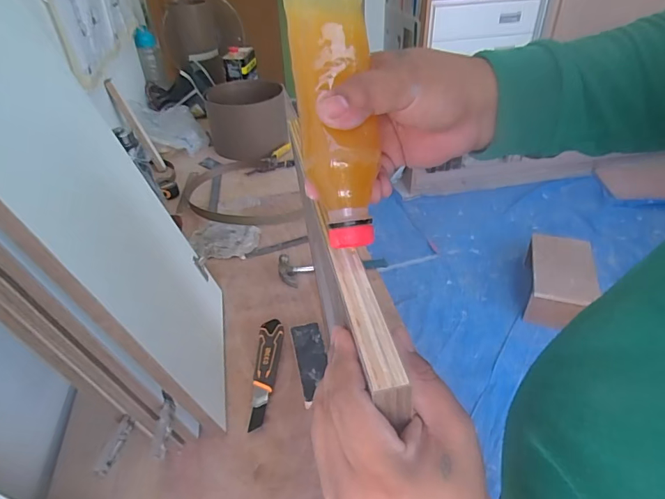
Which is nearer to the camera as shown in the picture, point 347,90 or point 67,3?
point 347,90

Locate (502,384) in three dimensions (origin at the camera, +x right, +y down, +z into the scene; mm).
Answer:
(565, 447, 1435)

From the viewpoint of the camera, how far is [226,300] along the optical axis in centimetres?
96.5

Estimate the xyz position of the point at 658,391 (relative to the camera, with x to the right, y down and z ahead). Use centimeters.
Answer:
(16.0, 7.0, 21.3)

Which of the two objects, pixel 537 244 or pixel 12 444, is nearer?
pixel 12 444

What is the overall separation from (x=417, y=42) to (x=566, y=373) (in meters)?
2.044

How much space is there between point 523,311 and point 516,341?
0.473 feet

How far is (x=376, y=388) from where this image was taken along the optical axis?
21.9cm

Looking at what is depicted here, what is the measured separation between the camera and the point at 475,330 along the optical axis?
5.387ft

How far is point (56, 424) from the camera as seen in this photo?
68.1cm

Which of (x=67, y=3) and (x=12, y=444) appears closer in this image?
(x=12, y=444)

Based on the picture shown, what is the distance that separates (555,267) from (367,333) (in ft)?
5.347

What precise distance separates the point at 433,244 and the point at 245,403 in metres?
1.494

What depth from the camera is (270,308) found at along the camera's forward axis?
3.026 ft

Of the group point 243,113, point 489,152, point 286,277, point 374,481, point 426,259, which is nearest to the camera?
point 374,481

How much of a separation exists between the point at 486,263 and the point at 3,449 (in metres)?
1.756

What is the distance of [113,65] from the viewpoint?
4.415 ft

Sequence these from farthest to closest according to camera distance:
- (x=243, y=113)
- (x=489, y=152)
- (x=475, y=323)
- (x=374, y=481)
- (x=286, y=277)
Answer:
(x=475, y=323) > (x=243, y=113) > (x=286, y=277) > (x=489, y=152) > (x=374, y=481)

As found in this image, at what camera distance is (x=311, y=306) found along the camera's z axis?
925 millimetres

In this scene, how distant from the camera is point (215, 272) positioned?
1.018 meters

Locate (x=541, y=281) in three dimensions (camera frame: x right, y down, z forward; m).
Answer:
(0.774, 0.120, 1.604)

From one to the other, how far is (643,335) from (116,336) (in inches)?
20.62

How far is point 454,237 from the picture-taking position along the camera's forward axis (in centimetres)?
207.9
